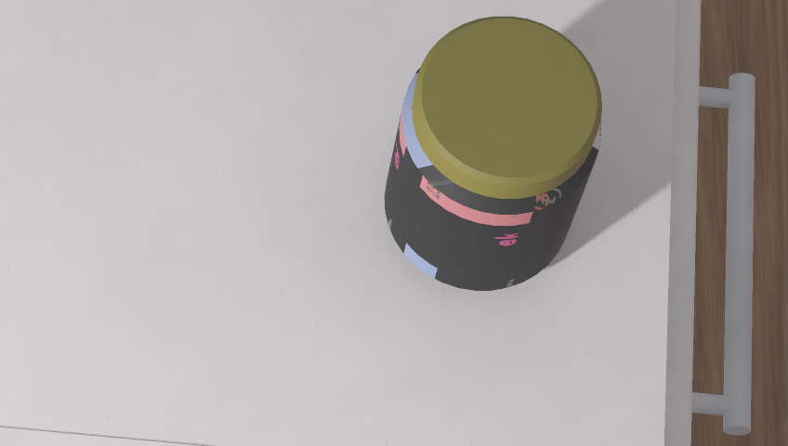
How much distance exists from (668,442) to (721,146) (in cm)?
121.8

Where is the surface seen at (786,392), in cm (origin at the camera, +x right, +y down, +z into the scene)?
(31.0, 13.4, 207.5)

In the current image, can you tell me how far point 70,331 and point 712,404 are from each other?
0.259 meters

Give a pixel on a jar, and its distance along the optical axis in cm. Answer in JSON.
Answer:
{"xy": [492, 152], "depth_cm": 88.0}

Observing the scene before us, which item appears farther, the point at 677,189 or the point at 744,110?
the point at 744,110

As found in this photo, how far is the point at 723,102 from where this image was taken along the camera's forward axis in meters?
1.086

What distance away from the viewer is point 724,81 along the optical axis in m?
2.180

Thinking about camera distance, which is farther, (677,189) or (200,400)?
(677,189)

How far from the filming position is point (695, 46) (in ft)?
3.358

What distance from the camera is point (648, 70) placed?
39.58 inches

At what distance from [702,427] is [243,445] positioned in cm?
116.6

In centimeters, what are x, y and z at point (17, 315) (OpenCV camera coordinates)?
(-13.5, 3.3, 94.3)

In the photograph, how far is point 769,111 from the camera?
2.172 metres

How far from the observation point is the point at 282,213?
968 millimetres

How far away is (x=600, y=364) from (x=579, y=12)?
0.144 metres

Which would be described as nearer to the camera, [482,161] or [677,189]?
[482,161]

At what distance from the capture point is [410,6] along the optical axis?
1007 mm

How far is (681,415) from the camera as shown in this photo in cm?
96.2
